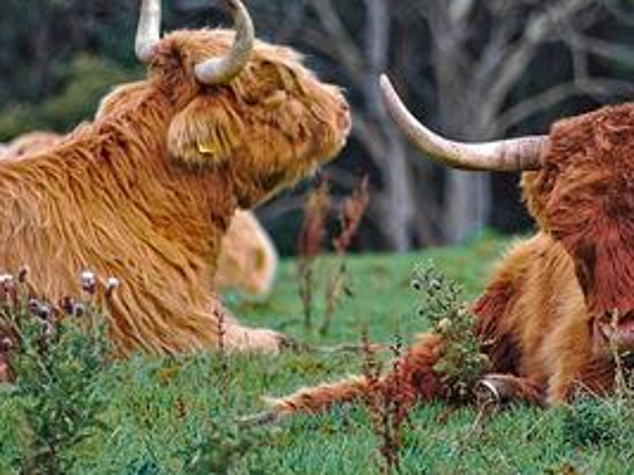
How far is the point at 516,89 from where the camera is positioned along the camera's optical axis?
5325cm

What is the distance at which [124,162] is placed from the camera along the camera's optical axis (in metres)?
12.5

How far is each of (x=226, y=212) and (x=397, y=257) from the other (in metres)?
12.8

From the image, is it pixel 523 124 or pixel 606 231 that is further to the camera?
pixel 523 124

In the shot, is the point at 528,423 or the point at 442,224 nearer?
the point at 528,423

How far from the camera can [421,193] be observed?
1974 inches

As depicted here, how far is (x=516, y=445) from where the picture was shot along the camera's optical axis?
7729 millimetres

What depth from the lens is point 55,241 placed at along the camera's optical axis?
11.7m

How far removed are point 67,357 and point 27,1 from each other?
45.7m

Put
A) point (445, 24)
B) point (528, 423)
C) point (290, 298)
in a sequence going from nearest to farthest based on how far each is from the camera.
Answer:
point (528, 423) < point (290, 298) < point (445, 24)

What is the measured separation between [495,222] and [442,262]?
3249 centimetres

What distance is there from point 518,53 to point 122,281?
35.4 meters

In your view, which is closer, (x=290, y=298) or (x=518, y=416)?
(x=518, y=416)

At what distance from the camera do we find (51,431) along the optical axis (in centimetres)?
655

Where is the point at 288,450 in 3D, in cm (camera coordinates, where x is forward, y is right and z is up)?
(798, -9, -65)

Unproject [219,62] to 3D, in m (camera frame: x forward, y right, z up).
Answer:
(12.40, -0.46, 0.82)

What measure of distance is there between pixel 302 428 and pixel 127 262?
11.1 ft

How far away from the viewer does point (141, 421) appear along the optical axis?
9350 mm

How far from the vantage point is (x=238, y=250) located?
18763 mm

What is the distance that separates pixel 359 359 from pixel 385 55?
37.8m

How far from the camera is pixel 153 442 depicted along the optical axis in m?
8.50

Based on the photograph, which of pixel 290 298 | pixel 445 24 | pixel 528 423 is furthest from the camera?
pixel 445 24

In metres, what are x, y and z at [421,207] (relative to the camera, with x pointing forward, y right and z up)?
(49.40, 1.97, 0.56)
